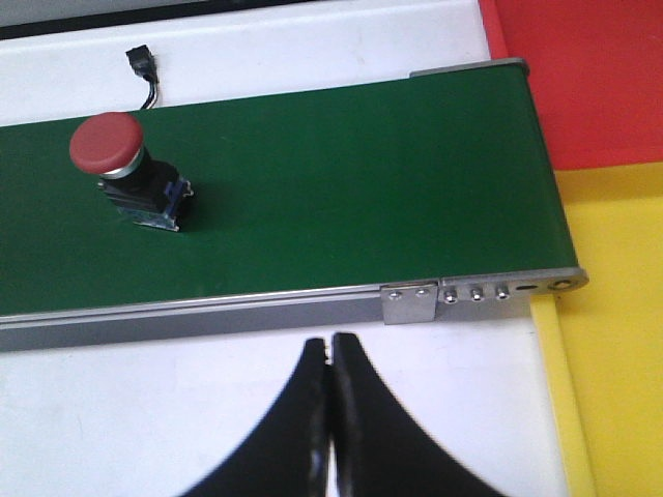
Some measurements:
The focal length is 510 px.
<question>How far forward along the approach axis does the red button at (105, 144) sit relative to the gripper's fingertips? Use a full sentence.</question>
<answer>To be level with the red button at (105, 144), the gripper must still advance 160 mm.</answer>
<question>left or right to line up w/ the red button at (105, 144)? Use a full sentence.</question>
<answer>Relative to the gripper, the red button at (105, 144) is on the left.</answer>
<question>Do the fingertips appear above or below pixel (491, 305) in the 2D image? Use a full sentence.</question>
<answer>The fingertips appear below pixel (491, 305) in the 2D image.</answer>
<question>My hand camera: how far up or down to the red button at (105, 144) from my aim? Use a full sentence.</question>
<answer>To bring the jaws onto the red button at (105, 144) vertically in the wrist view, the gripper should travel 23 mm up.</answer>
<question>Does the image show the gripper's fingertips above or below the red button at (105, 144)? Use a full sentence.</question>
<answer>In the image, the gripper's fingertips are below the red button at (105, 144).</answer>
